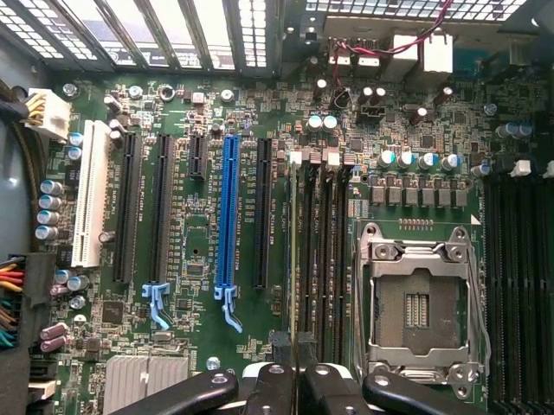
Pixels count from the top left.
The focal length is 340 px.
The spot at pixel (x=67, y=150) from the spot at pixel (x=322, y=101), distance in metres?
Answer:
It comes to 0.165 m.
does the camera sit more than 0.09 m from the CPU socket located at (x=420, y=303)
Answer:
Yes.
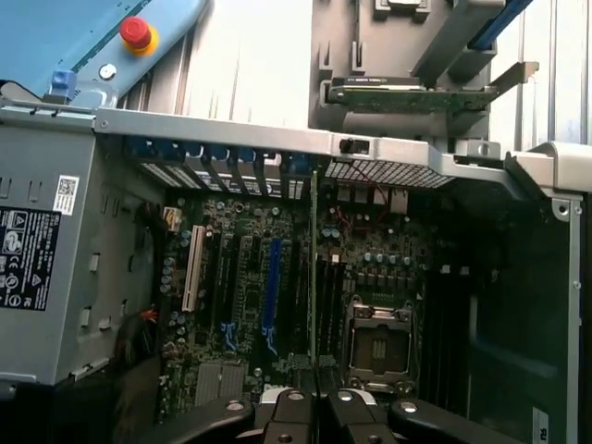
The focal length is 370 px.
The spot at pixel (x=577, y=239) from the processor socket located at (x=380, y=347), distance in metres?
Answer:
It comes to 0.202 m.
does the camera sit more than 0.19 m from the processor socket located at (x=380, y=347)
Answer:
Yes.
